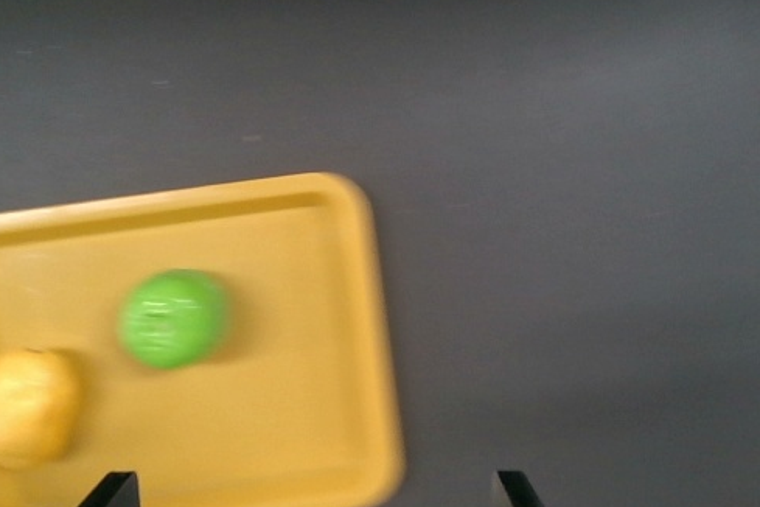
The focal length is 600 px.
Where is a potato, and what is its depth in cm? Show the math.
Location: (27, 406)
Opposite edges: (5, 466), (43, 351)
Span in pixels = sqrt((43 - 5)^2 + (466 - 351)^2) = 121 px
Physical span: about 8.8 cm
Depth = focal length * physical span / span in pixels = 600 * 8.8 / 121 = 43.6 cm
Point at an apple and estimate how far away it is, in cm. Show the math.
Location: (173, 319)
Opposite edges: (118, 320), (227, 320)
Span in pixels = 227 - 118 = 109 px
Physical span: about 8.0 cm
Depth = focal length * physical span / span in pixels = 600 * 8.0 / 109 = 44.0 cm
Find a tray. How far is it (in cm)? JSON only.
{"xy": [341, 388], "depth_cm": 48.9}
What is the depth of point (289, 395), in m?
0.492
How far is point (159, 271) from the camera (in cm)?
47.7
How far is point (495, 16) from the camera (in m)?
0.475
